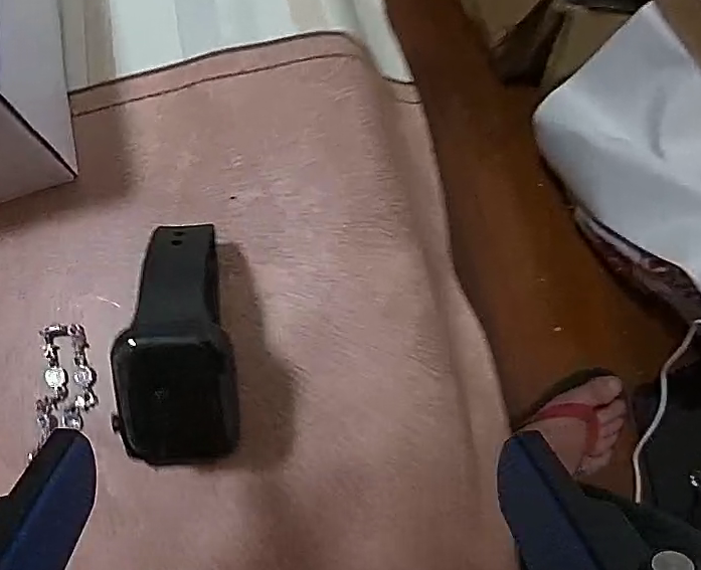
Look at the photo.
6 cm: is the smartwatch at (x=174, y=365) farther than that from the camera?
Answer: Yes.
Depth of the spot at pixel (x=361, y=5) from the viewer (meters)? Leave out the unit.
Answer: 0.269
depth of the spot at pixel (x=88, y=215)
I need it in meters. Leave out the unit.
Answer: 0.212
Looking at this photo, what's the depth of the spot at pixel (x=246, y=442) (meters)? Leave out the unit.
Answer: 0.200
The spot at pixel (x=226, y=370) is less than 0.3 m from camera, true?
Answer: Yes.
